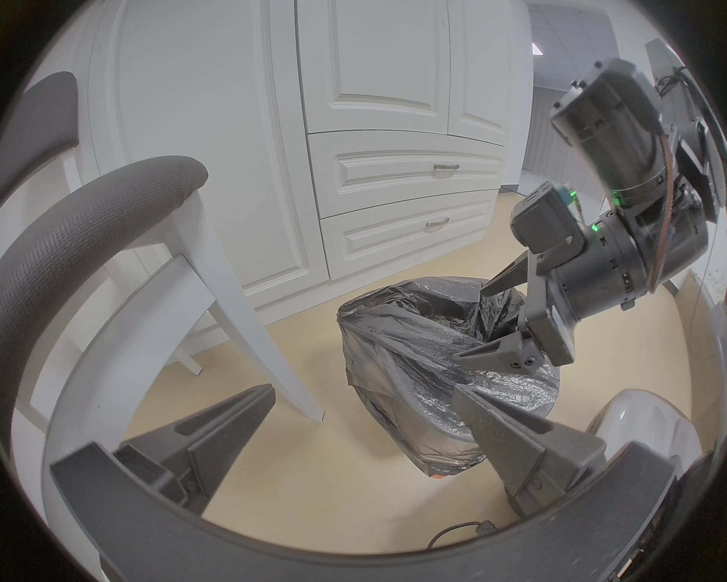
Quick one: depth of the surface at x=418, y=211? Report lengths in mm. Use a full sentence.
The surface at x=418, y=211 is at a depth of 554 mm.
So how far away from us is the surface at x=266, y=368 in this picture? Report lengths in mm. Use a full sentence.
The z-distance from the camera to the surface at x=266, y=368 is 181 mm.
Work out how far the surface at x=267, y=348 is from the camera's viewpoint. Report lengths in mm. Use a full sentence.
The camera is separated from the surface at x=267, y=348 by 178 mm.
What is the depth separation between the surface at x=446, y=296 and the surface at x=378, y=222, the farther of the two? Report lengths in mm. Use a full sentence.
The depth of the surface at x=378, y=222 exceeds that of the surface at x=446, y=296 by 264 mm.
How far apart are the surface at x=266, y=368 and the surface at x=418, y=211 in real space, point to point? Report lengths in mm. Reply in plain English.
Straight-line distance, the surface at x=266, y=368 to the surface at x=418, y=211: 560 mm.
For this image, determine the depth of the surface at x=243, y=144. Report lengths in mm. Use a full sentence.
The surface at x=243, y=144 sits 261 mm from the camera.
